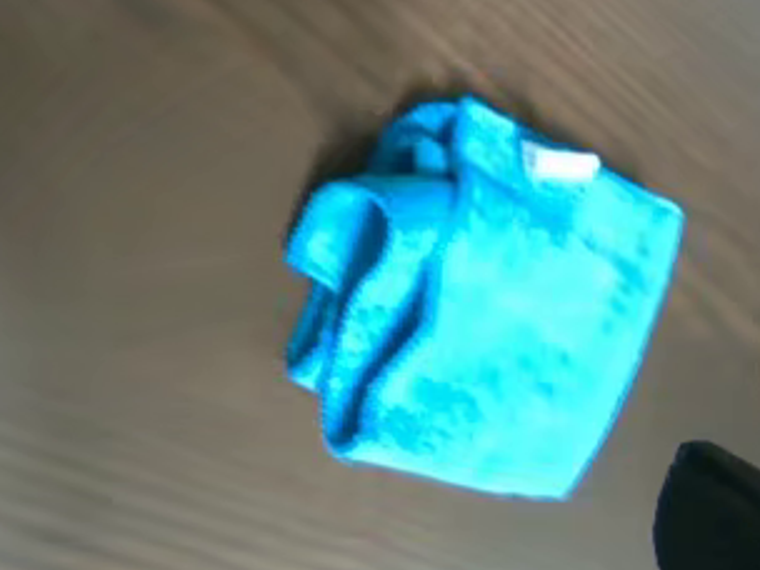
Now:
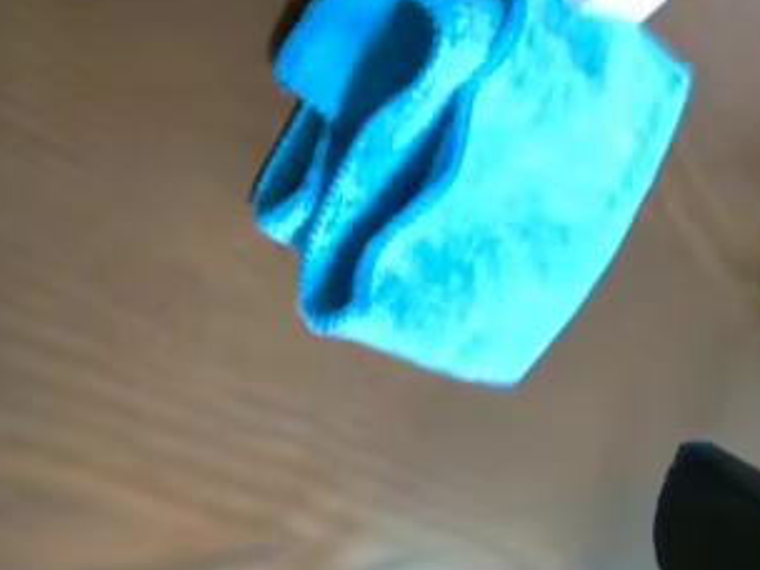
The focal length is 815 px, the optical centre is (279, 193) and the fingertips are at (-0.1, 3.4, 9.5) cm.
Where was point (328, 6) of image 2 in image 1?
[319, 207]
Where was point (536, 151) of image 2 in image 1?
[515, 295]
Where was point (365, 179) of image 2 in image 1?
[363, 334]
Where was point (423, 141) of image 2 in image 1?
[410, 299]
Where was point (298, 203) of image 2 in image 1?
[315, 357]
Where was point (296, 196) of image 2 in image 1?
[313, 351]
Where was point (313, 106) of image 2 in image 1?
[322, 281]
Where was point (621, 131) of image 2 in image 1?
[601, 266]
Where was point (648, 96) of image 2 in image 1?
[631, 231]
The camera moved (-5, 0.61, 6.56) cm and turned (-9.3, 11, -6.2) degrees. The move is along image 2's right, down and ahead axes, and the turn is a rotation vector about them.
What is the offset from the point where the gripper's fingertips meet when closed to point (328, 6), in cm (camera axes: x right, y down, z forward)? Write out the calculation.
In image 1: (319, 207)
Lens distortion: small
With the camera's turn undone = (319, 207) rotated by (9.3, -11, 6.2) degrees = (167, 69)
Disparity in x = 167 - 328 = -161 px
Pixels from centre = 167 - 279 = -112 px
Depth = (focal length * move right - pixels from centre * move ahead) / disparity = (815 * (-5) - (-112) * 6.56) / (-161) = (-4075 - (-734.72)) / (-161) = -3340.28 / (-161) = 20.7 cm
Right of the camera = (x - centre x) * depth / focal length = (328 - 279) * 20.7 / 815 = 1.2 cm
Down from the camera = (y - centre y) * depth / focal length = (6 - 193) * 20.7 / 815 = -4.7 cm
From the fingertips = (right, down, depth) - fingertips = (1.2, -4.7, 20.7) - (-0.1, 3.4, 9.5) = (1.3, -8.1, 11.2) cm
Between the fingers? no
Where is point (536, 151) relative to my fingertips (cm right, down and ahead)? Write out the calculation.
In image 1: (515, 295)
Lens distortion: small
With the camera's turn undone = (515, 295) rotated by (9.3, -11, 6.2) degrees = (346, 176)
Disparity in x = 346 - 536 = -190 px
Pixels from centre = 346 - 279 = 67 px
Depth = (focal length * move right - pixels from centre * move ahead) / disparity = (815 * (-5) - 67 * 6.56) / (-190) = (-4075 - 439.52) / (-190) = -4514.52 / (-190) = 23.8 cm
Right of the camera = (x - centre x) * depth / focal length = (536 - 279) * 23.8 / 815 = 7.5 cm
Down from the camera = (y - centre y) * depth / focal length = (151 - 193) * 23.8 / 815 = -1.2 cm
From the fingertips = (right, down, depth) - fingertips = (7.5, -1.2, 23.8) - (-0.1, 3.4, 9.5) = (7.6, -4.6, 14.3) cm
Between the fingers? no
